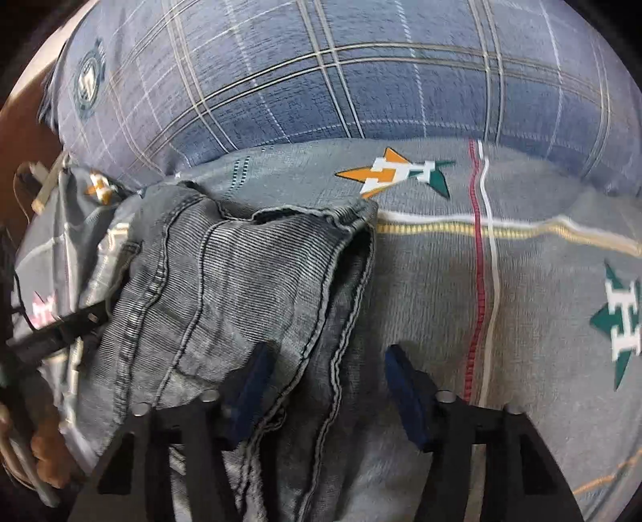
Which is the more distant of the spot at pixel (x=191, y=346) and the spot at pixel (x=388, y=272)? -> spot at pixel (x=388, y=272)
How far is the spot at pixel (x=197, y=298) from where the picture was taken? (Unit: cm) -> 12.2
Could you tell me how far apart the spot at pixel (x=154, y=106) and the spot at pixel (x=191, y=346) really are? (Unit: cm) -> 32.7
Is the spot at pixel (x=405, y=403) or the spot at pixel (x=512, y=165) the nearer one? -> spot at pixel (x=405, y=403)
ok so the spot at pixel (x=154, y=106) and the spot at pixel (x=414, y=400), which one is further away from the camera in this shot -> spot at pixel (x=154, y=106)
